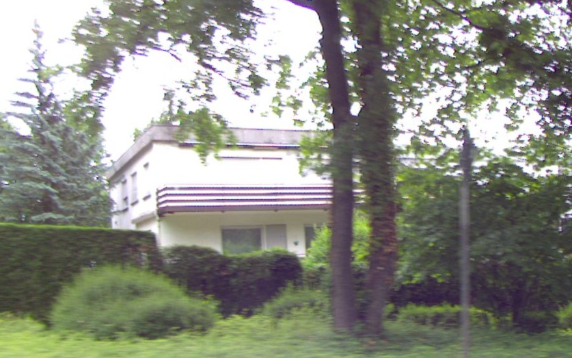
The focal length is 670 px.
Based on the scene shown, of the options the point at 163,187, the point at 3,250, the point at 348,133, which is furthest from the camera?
the point at 163,187

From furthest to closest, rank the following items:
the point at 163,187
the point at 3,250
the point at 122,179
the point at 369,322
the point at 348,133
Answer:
the point at 122,179 → the point at 163,187 → the point at 3,250 → the point at 369,322 → the point at 348,133

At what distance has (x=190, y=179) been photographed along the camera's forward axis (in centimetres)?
2809

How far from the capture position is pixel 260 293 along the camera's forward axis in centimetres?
1510

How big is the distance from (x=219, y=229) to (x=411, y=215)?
17.5 m

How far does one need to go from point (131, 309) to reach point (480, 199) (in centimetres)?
638

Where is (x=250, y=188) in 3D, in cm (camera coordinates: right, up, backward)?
(-143, -41, -2737)

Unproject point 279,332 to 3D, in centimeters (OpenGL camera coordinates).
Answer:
(-9, -200, -901)

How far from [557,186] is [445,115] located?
2365 mm

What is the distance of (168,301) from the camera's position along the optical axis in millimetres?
10255

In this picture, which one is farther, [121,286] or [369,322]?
[121,286]

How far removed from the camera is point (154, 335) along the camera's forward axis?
911 centimetres

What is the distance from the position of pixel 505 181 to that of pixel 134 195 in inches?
869

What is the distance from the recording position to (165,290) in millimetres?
10357

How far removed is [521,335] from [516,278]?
6.82 ft

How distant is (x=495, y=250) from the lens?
10.2 meters

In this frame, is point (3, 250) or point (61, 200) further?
point (61, 200)

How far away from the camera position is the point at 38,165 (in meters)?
30.4

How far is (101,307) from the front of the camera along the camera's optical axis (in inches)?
408

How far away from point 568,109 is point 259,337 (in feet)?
19.3

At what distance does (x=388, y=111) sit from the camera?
9.50 meters

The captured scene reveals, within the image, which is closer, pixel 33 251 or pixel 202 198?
pixel 33 251

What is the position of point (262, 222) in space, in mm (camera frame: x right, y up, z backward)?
(-1022, -1835, -29188)
